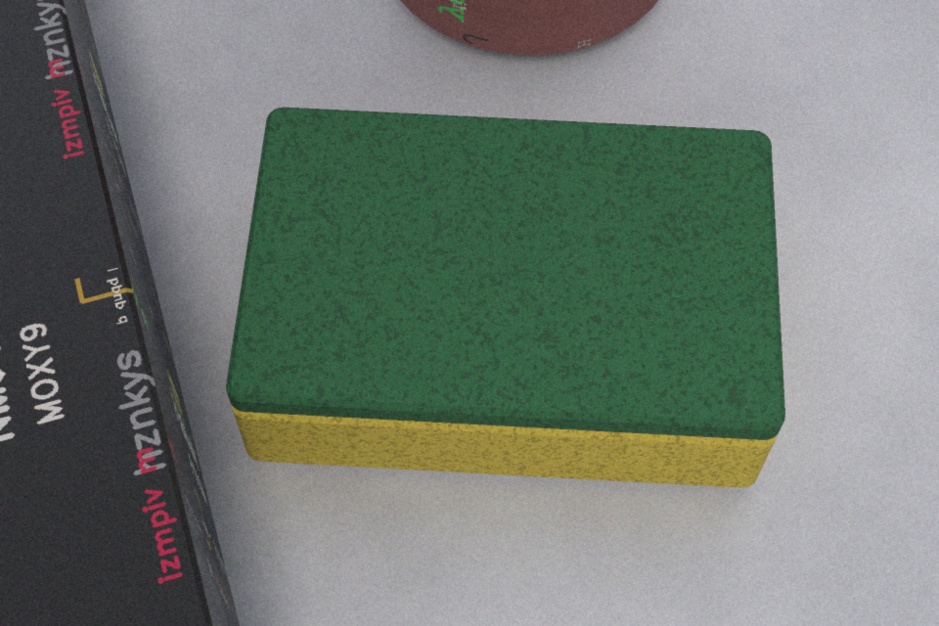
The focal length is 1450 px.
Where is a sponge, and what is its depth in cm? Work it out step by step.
Position in the image: (511, 298)
Opposite edges: (241, 281), (779, 310)
Size in pixels = √((779 - 241)² + (310 - 281)²) = 539 px
Actual size ≈ 9.4 cm
Depth = focal length × actual size / size in pixels = 1450 × 9.4 / 539 = 25.3 cm
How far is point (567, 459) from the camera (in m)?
0.26
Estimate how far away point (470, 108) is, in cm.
30.7
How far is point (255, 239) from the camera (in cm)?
25.8
